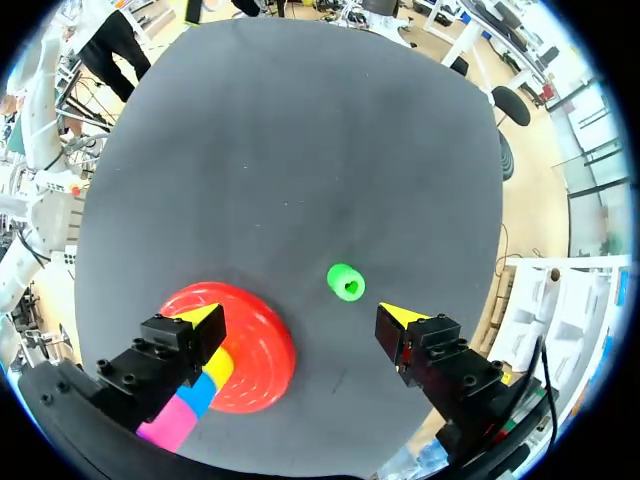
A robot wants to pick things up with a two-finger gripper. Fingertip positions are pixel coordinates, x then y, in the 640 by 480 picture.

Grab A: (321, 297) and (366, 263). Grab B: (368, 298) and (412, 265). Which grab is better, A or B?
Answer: A

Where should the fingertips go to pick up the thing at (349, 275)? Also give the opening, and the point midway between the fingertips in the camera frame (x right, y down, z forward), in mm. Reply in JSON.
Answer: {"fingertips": [[326, 297], [360, 261]], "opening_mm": 46, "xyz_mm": [32, 42, 188]}

